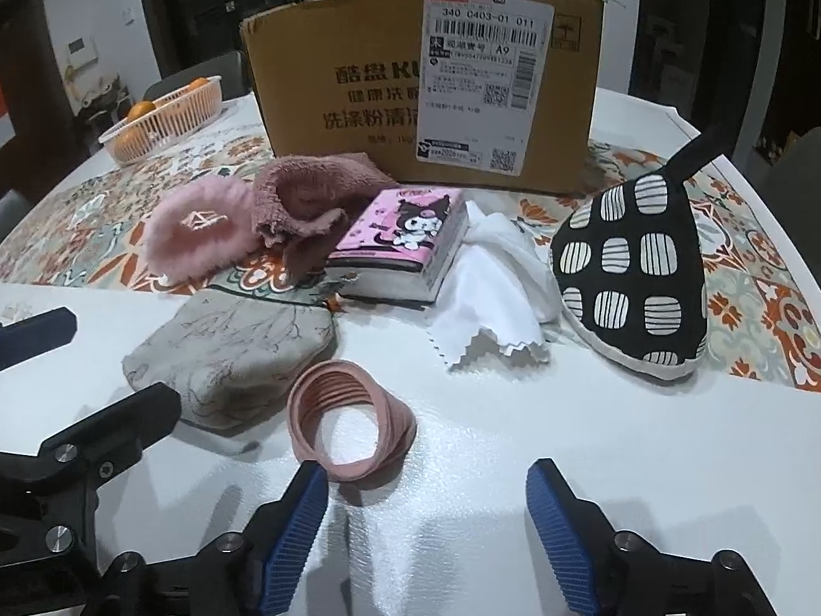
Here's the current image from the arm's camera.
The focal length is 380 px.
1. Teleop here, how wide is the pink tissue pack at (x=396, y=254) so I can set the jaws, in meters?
0.059 m
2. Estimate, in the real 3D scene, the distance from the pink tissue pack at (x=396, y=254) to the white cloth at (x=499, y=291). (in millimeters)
50 mm
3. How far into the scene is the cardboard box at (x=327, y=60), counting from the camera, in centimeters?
18.2 cm
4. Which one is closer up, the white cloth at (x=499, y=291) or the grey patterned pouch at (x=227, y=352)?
the grey patterned pouch
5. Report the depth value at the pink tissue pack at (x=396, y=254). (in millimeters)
166 mm
